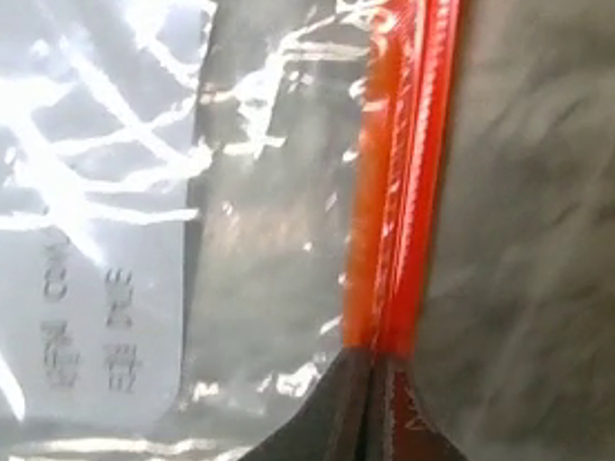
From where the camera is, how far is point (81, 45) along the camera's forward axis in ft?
0.478

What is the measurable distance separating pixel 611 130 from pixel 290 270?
0.192ft

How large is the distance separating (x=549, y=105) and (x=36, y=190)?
0.286 ft

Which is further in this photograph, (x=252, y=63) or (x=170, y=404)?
(x=170, y=404)

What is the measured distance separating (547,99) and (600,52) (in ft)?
0.035

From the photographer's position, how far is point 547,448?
155 millimetres

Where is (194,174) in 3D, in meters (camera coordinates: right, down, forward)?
(-0.018, -0.009, 0.149)

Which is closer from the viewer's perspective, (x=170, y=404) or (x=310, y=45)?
(x=310, y=45)

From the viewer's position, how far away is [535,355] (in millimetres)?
149

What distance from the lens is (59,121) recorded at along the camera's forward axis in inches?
5.92

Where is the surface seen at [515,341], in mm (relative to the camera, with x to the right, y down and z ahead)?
(37, 19, 149)

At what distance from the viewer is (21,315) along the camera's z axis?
16.5 cm

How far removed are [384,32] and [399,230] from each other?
0.105 feet

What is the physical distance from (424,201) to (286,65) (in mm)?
31

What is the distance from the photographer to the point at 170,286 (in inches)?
6.19

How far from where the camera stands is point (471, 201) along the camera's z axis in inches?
5.61

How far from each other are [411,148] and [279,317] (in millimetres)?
39

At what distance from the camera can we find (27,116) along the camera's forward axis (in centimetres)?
15.1

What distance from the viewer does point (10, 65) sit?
14.9 centimetres

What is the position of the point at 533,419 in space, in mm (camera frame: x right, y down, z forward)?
(41, 34, 154)
